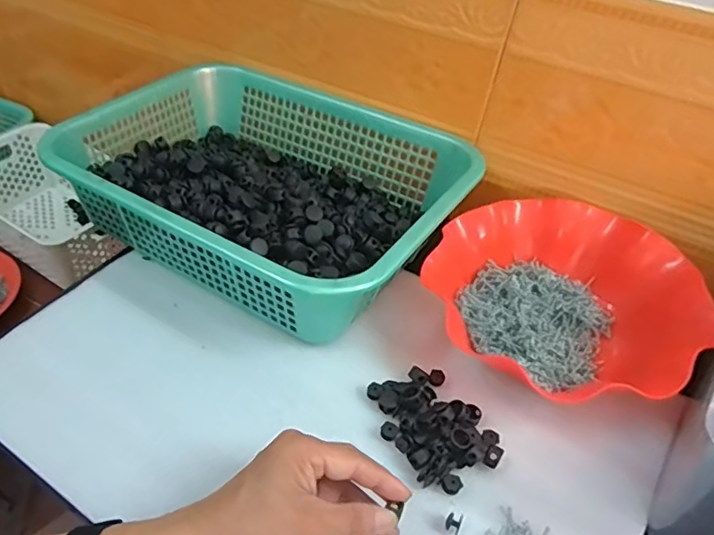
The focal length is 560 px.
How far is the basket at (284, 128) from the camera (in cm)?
59.2
